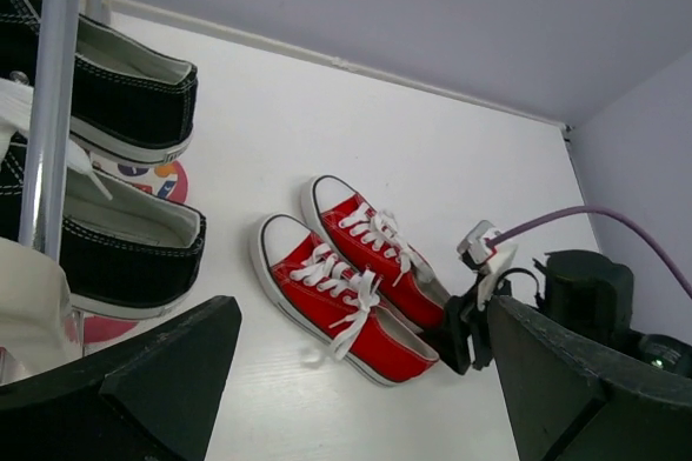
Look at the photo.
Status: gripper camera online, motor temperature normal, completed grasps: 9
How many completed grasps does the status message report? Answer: 9 completed grasps
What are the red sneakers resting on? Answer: The red sneakers are resting on a flat white surface.
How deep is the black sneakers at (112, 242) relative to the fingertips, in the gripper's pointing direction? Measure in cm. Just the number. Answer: 6.7
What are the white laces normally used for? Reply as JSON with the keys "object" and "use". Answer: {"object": "white laces", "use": "tightening and fastening shoes on the feet"}
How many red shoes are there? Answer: There are two red shoes.
